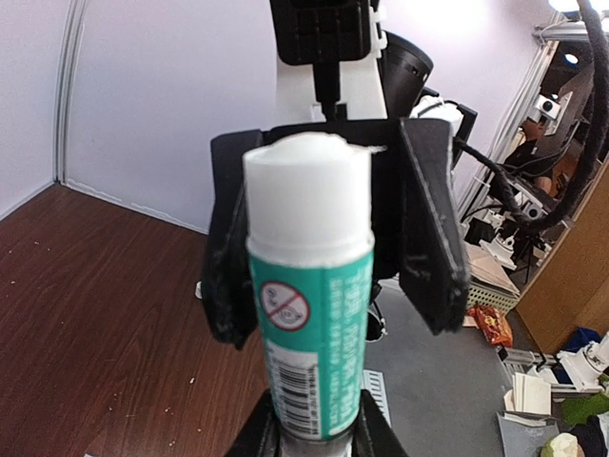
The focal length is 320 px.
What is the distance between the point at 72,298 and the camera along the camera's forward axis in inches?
16.41

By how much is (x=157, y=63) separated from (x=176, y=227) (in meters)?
0.370

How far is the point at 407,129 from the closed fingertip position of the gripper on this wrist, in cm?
9.5

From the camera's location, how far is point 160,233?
0.640 meters

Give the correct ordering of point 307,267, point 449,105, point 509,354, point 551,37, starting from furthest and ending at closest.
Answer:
1. point 509,354
2. point 551,37
3. point 449,105
4. point 307,267

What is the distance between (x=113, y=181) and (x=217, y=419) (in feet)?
2.074

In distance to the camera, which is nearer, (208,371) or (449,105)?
(449,105)

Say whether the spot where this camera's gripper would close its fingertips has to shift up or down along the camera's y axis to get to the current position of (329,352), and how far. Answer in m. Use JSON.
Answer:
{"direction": "up", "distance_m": 0.032}

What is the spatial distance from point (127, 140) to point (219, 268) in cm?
75.7

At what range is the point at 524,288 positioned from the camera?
2598 mm

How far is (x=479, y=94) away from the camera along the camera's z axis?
59.4 centimetres

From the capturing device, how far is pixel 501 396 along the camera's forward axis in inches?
22.39

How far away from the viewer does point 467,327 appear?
755 mm

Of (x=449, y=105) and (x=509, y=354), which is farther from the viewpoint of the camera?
(x=509, y=354)

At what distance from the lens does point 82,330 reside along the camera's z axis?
0.382 m

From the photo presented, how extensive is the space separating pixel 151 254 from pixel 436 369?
61.8 cm

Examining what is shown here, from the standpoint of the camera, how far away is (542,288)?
2375 mm

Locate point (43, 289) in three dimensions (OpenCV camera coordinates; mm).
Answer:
(-445, 85, 397)

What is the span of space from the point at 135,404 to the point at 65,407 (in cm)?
9.8

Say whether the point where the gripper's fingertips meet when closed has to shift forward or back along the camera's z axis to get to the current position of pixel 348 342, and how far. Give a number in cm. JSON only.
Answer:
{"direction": "back", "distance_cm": 3.5}

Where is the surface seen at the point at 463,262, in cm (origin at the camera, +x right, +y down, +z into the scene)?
(3.1, 0.5, 6.1)

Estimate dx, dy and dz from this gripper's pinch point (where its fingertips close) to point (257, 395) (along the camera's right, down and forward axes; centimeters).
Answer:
(-8.1, 17.4, 33.0)

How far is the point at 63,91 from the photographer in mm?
556

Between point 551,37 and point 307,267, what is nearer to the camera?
point 307,267

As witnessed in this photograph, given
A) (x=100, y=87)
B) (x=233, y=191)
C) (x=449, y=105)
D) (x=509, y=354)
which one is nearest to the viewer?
(x=233, y=191)

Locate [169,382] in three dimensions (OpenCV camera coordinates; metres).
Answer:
(-0.198, 0.199, 0.385)

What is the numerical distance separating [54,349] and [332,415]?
0.472 m
